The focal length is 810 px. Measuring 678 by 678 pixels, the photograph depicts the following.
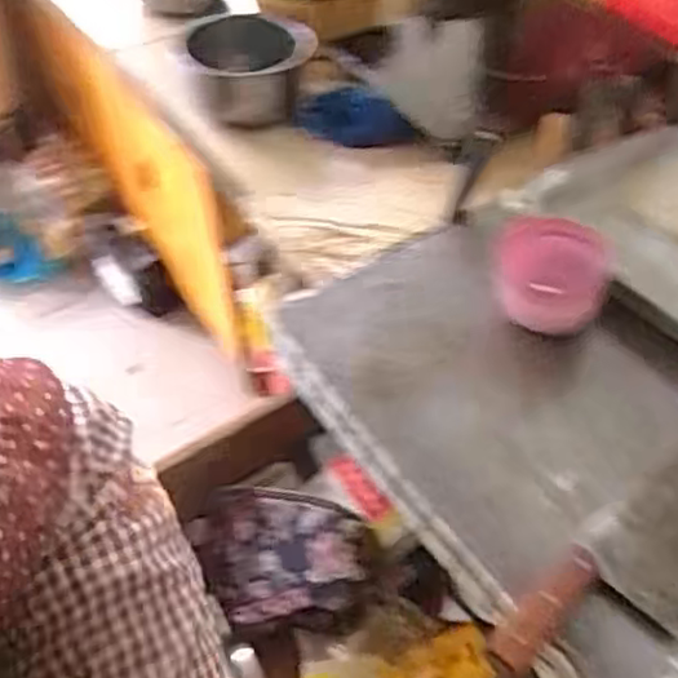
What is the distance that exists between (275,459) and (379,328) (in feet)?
0.645

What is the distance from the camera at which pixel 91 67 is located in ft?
5.500

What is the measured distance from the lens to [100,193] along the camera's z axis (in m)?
2.018

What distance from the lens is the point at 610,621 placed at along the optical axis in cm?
59.1

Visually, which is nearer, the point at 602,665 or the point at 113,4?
the point at 602,665

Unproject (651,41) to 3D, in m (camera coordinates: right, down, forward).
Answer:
(0.433, -0.413, 1.072)

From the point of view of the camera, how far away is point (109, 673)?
1.076 ft

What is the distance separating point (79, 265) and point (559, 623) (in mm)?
1809

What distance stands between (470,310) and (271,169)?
0.395 metres

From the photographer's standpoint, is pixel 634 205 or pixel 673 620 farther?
pixel 634 205

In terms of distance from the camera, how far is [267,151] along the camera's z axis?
1.089 m

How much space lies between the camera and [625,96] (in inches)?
41.04

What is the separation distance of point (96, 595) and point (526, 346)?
0.538 meters

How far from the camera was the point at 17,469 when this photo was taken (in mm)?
305

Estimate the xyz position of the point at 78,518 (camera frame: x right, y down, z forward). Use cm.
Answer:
(-10.3, 7.1, 34.3)

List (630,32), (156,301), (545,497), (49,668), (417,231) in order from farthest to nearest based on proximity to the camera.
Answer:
(156,301) > (630,32) > (417,231) > (545,497) > (49,668)

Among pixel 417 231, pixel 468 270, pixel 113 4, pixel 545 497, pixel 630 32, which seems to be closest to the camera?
pixel 545 497

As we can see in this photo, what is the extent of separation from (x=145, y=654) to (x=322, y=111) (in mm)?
873

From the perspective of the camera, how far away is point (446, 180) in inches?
38.44

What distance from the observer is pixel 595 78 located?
104.1 centimetres

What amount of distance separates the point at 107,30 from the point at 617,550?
4.249 feet

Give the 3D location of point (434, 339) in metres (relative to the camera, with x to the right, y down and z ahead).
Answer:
(0.097, -0.001, 0.813)
